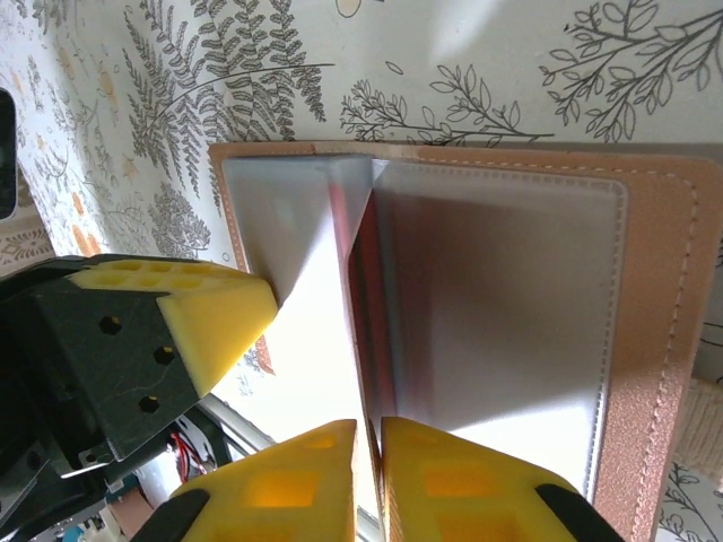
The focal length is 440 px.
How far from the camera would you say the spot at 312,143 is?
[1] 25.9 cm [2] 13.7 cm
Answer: [2]
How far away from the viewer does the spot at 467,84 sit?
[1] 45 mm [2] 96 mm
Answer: [2]
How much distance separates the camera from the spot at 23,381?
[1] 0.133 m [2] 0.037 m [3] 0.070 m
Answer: [1]
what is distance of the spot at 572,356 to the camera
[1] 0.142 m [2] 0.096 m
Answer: [2]
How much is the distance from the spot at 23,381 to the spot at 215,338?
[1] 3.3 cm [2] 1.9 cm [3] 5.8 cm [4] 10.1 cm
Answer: [3]
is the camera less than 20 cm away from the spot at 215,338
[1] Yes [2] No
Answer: [1]
